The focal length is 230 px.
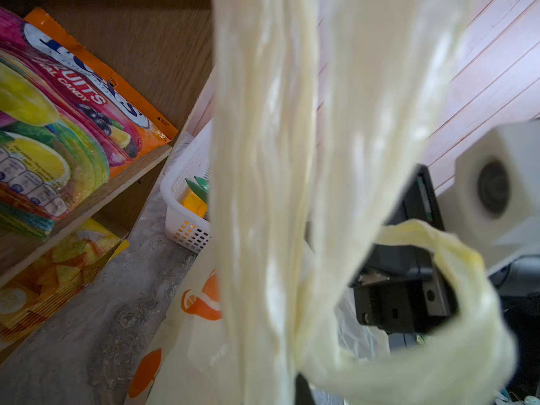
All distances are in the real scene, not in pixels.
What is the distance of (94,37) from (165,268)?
0.886 ft

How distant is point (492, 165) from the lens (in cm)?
7.6

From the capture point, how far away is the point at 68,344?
236 millimetres

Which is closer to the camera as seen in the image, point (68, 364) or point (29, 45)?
point (29, 45)

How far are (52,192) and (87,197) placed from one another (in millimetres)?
25

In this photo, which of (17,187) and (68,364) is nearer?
(17,187)

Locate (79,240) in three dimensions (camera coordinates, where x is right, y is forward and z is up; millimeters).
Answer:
(-212, 258, -40)

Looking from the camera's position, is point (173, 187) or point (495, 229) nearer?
point (495, 229)

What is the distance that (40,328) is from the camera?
0.232m

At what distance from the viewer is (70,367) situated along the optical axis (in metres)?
0.227

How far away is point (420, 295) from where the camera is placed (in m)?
0.136

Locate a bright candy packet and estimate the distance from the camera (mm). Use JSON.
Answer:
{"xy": [29, 122], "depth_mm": 133}

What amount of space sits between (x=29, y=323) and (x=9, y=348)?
0.020 metres

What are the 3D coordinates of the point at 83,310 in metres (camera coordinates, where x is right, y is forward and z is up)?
(-0.212, 0.261, -0.115)

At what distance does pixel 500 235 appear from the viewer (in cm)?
7.4

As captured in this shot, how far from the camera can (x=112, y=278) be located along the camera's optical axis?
29.7cm

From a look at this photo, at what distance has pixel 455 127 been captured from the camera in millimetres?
597

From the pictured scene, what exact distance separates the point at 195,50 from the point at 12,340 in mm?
284
